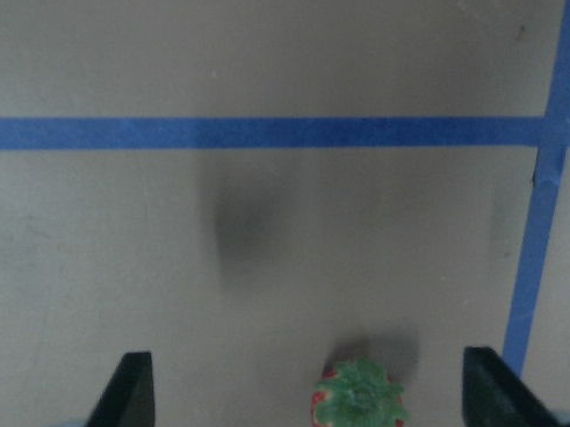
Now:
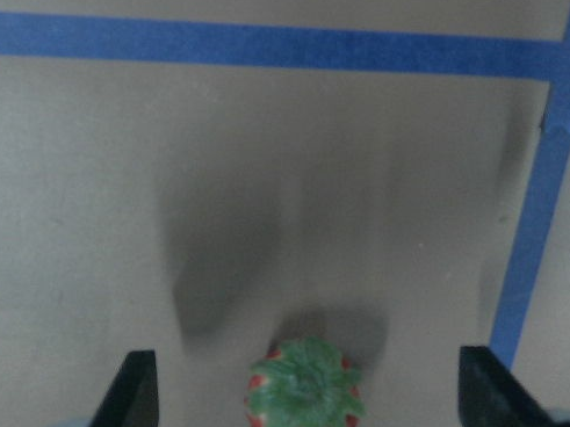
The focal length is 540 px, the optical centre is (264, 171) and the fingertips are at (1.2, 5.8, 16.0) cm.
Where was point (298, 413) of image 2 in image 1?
[358, 420]
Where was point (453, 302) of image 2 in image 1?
[471, 323]
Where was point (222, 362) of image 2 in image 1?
[285, 382]
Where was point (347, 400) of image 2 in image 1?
[395, 408]
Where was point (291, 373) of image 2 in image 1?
[349, 388]
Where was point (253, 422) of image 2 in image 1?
out of view
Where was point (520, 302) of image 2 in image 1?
[525, 321]
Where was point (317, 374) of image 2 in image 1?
[370, 388]
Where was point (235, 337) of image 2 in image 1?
[296, 361]
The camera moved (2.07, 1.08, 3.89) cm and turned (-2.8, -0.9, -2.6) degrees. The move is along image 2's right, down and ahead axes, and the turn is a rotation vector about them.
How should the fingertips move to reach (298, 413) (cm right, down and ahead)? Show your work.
Match in image 1: (358, 420)
Lens distortion: small
Corrected for the turn = (358, 420) rotated by (2.8, 0.9, 2.6) degrees = (354, 393)
Parallax in x = 354 - 298 = 56 px
Pixels from centre = 354 - 264 = 90 px
Depth = (focal length * move right - pixels from centre * move ahead) / parallax = (540 * 2.07 - 90 * 3.89) / 56 = (1117.8 - 350.1) / 56 = 767.7 / 56 = 13.7 cm
Right of the camera = (x - centre x) * depth / focal length = (298 - 264) * 13.7 / 540 = 0.9 cm
Down from the camera = (y - centre y) * depth / focal length = (413 - 171) * 13.7 / 540 = 6.1 cm
Offset = (right, down, depth) - fingertips = (0.9, 6.1, 13.7) - (1.2, 5.8, 16.0) = (-0.3, 0.3, -2.3) cm
If I closed now, would that point be between the fingertips? yes
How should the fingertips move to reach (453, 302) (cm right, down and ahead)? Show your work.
Match in image 1: (471, 323)
Lens distortion: small
Corrected for the turn = (471, 323) rotated by (2.8, 0.9, 2.6) degrees = (472, 305)
Parallax in x = 472 - 453 = 19 px
Pixels from centre = 472 - 264 = 208 px
Depth = (focal length * move right - pixels from centre * move ahead) / parallax = (540 * 2.07 - 208 * 3.89) / 19 = (1117.8 - 809.12) / 19 = 308.68 / 19 = 16.2 cm
Right of the camera = (x - centre x) * depth / focal length = (453 - 264) * 16.2 / 540 = 5.7 cm
Down from the camera = (y - centre y) * depth / focal length = (302 - 171) * 16.2 / 540 = 3.9 cm
Offset = (right, down, depth) - fingertips = (5.7, 3.9, 16.2) - (1.2, 5.8, 16.0) = (4.5, -1.9, 0.2) cm
If I closed now, would that point be between the fingertips? maybe
